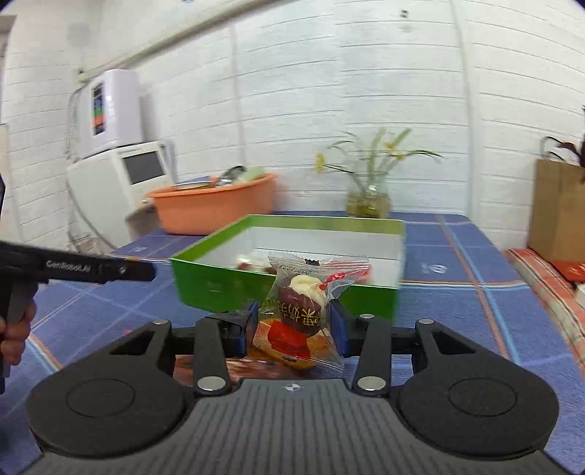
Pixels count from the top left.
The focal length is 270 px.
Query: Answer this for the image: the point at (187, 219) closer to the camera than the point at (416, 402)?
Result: Nope.
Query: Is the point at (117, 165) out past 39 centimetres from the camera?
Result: Yep.
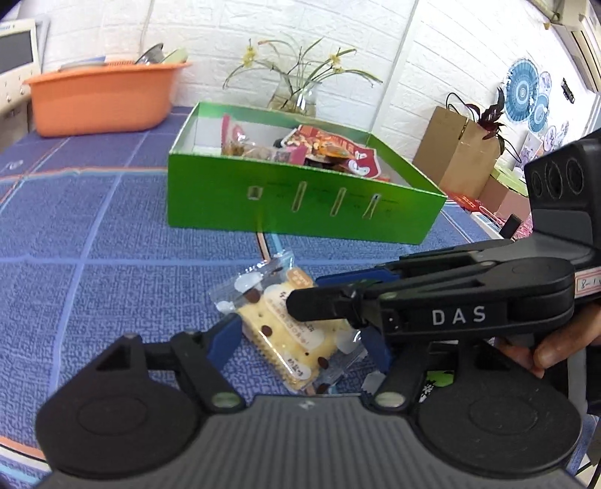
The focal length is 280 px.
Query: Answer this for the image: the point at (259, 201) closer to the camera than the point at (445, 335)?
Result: Nope.
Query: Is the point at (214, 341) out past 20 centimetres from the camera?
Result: Nope.
